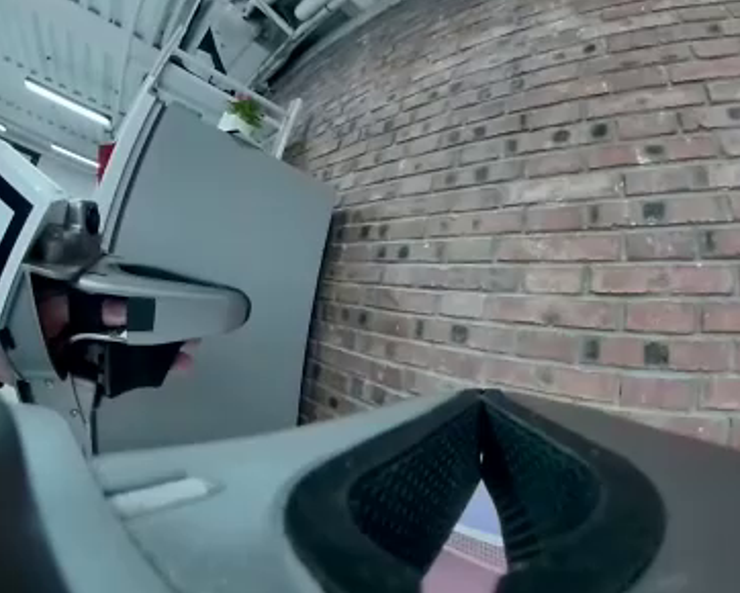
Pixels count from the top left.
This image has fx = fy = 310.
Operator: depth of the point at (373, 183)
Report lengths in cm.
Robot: Looks like 88.7 cm.
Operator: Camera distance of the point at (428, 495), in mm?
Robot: The depth is 83 mm.
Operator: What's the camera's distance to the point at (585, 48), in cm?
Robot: About 42.7 cm from the camera.
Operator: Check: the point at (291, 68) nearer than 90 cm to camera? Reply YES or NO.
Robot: NO.
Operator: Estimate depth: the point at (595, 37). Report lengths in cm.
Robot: Its depth is about 40.7 cm.
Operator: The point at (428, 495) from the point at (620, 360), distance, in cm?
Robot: Close to 46.8 cm.
